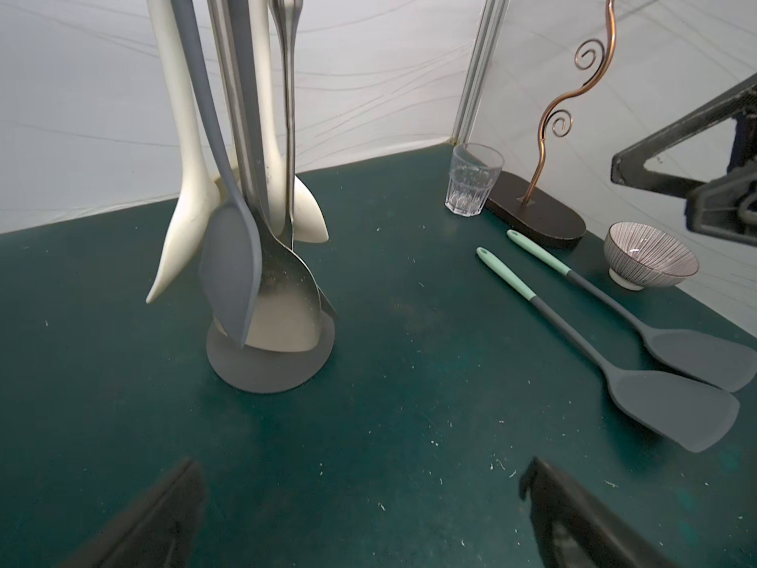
<question>Forward distance along the gripper's axis, fingertips to the grey spatula near (682, 407) (cm)?</question>
<answer>18.0 centimeters</answer>
<question>Give me the side offset to the grey spatula near (682, 407), measured from the fingertips. [cm]</question>
<answer>right: 30.8 centimeters</answer>
